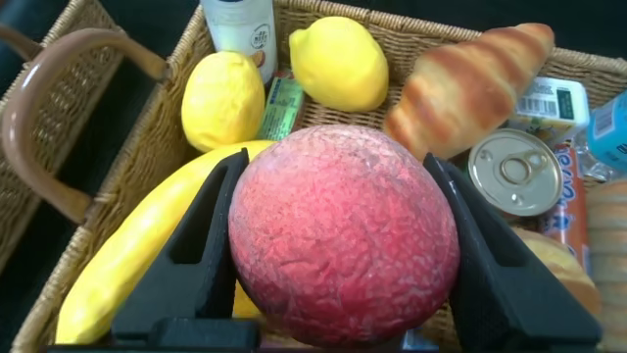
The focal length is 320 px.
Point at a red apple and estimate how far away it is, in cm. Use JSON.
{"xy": [342, 226], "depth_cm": 7.8}
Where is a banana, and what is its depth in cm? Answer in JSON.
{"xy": [137, 249], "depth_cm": 18.3}
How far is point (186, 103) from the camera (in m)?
0.22
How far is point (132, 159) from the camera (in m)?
0.21
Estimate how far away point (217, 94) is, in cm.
21.3
